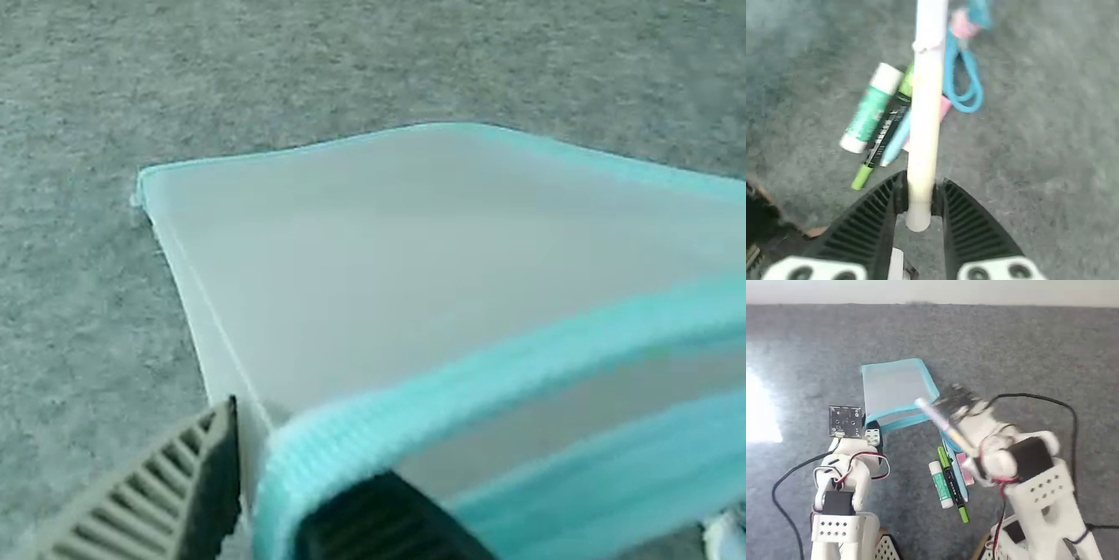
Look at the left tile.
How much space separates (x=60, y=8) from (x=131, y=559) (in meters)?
0.30

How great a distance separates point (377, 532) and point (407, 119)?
0.21 m

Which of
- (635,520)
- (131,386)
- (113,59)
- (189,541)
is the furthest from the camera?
(113,59)

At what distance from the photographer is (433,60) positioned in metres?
0.31

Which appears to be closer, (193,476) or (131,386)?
(193,476)

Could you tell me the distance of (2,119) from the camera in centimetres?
28.7

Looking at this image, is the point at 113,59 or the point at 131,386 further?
the point at 113,59

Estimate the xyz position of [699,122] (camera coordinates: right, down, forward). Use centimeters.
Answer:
(11.9, -5.8, 28.9)

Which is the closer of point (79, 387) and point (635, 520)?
point (635, 520)

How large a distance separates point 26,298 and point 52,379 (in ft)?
0.11

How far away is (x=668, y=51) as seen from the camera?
31.2 cm

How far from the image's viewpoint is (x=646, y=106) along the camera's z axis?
11.53 inches

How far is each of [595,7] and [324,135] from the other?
0.438 ft

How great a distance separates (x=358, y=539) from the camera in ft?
0.32

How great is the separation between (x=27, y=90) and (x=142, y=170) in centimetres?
7.7

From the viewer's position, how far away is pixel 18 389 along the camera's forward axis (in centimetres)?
22.3

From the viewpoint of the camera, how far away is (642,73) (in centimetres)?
30.4

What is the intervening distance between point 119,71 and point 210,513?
244mm

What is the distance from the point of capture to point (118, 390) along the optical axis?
223 mm

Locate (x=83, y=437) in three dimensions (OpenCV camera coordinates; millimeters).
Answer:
(-84, 46, 214)

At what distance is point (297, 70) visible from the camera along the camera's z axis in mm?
305

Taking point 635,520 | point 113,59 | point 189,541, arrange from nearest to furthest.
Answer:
1. point 189,541
2. point 635,520
3. point 113,59

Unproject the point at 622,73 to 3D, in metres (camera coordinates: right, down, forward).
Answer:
(0.096, -0.080, 0.303)
